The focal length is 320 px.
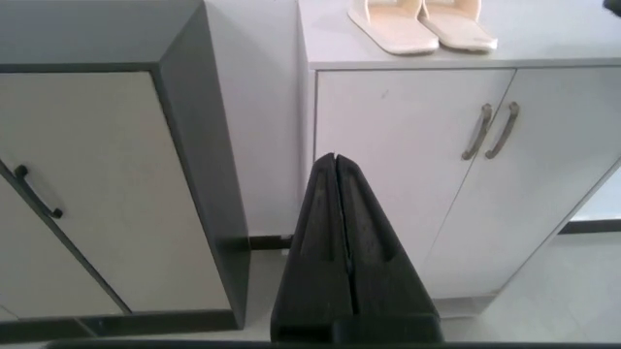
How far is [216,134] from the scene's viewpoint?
22.16 inches

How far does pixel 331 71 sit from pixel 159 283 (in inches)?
20.68

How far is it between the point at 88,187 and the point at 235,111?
0.966ft

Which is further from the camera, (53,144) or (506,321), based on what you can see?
(506,321)

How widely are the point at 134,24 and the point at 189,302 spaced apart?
535mm

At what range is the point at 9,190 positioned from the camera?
424mm

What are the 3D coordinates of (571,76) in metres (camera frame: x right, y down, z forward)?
(0.296, -0.116, 0.359)

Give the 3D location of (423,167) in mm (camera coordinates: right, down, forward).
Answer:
(154, -15, 437)

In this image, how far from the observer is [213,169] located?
544mm

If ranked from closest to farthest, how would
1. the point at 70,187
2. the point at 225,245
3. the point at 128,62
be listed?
the point at 128,62 → the point at 70,187 → the point at 225,245

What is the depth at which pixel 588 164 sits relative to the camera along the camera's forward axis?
46.4 cm

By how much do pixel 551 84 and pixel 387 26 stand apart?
0.659 ft

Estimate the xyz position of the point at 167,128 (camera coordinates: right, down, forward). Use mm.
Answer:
(-171, -59, 375)

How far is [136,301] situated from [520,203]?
751mm

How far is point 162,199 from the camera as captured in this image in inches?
17.89

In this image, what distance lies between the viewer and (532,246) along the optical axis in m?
0.61

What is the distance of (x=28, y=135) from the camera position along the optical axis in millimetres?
370

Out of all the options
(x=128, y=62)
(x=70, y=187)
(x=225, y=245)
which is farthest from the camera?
(x=225, y=245)

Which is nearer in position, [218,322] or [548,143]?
[548,143]

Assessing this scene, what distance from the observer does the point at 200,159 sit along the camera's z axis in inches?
18.42

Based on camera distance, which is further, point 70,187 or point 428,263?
point 428,263

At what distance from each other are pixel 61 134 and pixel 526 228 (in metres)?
0.72

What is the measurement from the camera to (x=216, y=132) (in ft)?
1.85
